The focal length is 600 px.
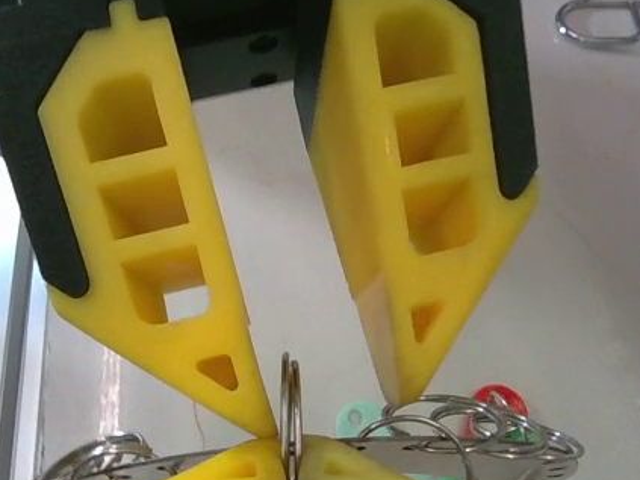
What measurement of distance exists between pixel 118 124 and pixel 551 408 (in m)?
0.22

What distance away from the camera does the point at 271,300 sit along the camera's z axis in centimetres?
27.0

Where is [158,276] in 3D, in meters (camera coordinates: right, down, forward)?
(-0.025, 0.006, 0.090)

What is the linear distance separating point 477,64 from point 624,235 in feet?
0.75

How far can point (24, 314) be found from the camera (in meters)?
0.27

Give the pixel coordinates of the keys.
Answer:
(495, 402)

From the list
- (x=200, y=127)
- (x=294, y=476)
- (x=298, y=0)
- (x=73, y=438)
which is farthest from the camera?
(x=200, y=127)

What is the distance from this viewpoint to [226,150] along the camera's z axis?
313 millimetres

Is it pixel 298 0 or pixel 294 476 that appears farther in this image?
pixel 298 0

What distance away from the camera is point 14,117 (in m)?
0.08

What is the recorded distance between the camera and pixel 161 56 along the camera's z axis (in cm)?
8.1

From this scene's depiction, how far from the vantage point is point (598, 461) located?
0.768 feet

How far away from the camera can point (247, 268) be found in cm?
27.8

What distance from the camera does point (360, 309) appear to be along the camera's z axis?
4.40 inches

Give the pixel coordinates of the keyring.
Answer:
[486, 451]

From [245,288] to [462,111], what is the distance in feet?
0.65

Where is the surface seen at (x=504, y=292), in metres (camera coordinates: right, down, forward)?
(0.082, 0.024, 0.270)
